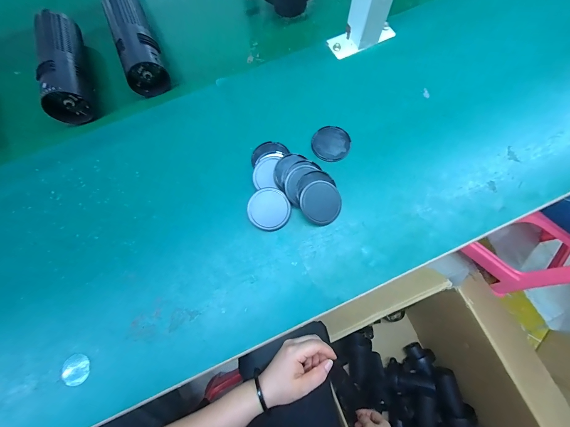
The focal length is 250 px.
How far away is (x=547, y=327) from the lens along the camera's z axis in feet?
2.97

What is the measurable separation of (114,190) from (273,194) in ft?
0.69

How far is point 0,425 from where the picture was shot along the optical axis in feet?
0.87

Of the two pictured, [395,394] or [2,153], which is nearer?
[2,153]

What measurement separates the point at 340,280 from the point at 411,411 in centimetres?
76.7

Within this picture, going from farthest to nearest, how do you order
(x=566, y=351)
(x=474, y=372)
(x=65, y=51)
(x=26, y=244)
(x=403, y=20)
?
(x=566, y=351) > (x=474, y=372) > (x=403, y=20) > (x=65, y=51) > (x=26, y=244)

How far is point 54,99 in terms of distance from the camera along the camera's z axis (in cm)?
32.6

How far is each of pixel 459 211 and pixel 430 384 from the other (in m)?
0.75

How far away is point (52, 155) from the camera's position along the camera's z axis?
350 millimetres

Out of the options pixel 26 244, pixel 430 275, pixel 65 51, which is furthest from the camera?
pixel 430 275

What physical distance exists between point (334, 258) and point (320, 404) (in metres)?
0.29

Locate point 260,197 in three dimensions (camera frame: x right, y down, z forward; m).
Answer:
(-0.029, -0.019, 0.301)

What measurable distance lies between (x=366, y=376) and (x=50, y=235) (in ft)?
2.92

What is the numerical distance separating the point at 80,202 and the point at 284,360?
343mm

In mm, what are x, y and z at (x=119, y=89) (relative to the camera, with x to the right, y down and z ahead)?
(-288, -216, 436)

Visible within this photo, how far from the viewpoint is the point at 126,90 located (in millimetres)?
457

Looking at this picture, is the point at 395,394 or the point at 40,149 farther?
the point at 395,394

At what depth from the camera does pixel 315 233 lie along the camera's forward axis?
0.974 feet

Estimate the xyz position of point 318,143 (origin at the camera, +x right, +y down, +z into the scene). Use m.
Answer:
(0.044, -0.092, 0.327)

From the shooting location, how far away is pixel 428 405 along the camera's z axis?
735mm

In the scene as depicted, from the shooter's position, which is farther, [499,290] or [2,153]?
[499,290]

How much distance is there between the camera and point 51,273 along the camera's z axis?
29.7cm

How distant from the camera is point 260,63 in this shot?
0.38 metres
